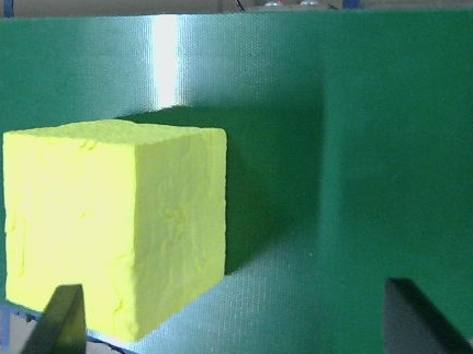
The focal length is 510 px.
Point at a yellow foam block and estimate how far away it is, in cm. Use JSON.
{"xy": [115, 226], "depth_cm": 15.8}
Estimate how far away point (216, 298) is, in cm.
20.6
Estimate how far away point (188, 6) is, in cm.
28.8
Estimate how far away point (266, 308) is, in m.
0.196
